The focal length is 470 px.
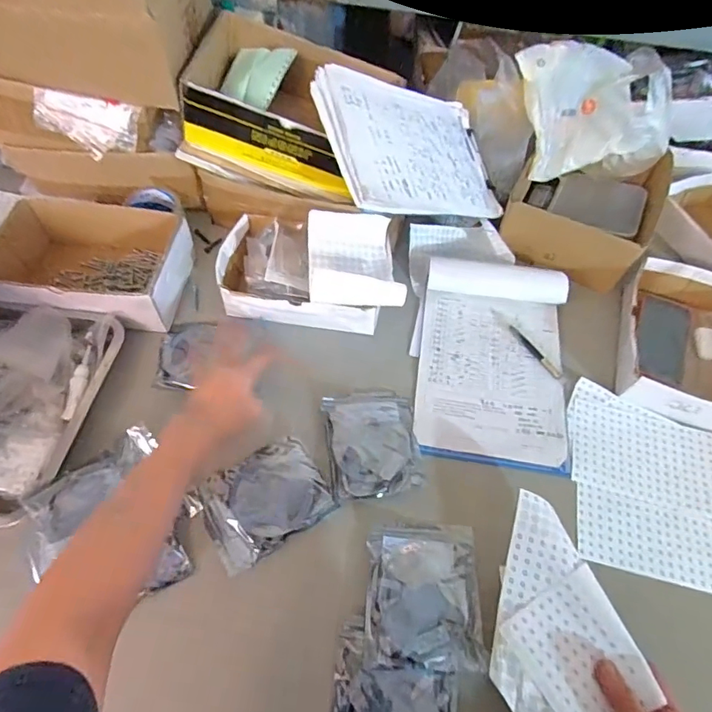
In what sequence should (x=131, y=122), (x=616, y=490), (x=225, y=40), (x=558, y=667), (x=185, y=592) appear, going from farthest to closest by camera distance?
(x=225, y=40)
(x=131, y=122)
(x=616, y=490)
(x=185, y=592)
(x=558, y=667)

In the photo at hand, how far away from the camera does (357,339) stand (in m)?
0.720

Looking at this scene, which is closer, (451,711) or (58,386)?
(451,711)

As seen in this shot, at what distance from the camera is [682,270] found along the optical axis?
0.733 metres

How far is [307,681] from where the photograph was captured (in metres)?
0.478

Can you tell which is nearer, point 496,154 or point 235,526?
point 235,526

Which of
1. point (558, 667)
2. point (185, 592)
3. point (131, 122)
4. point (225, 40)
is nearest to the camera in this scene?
point (558, 667)

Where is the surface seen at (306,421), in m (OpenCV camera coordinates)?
(-0.069, 0.092, 0.653)

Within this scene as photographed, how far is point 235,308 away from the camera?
0.716m

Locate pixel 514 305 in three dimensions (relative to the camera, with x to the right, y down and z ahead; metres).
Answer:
(0.253, -0.080, 0.748)

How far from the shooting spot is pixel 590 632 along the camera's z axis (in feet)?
1.549

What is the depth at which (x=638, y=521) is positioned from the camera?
592mm

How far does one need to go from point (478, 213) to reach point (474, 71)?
27.6cm

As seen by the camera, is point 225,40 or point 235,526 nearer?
point 235,526

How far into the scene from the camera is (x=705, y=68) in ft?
2.774

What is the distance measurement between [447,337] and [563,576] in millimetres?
350

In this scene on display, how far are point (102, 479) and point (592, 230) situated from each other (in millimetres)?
787

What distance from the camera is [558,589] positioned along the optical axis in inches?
19.40

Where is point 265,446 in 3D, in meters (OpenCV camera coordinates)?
(-0.119, 0.119, 0.617)

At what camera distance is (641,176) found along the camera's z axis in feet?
2.915

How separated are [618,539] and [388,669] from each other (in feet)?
1.051

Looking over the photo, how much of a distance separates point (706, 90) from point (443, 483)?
88.3 centimetres

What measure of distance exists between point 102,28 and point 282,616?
746 millimetres
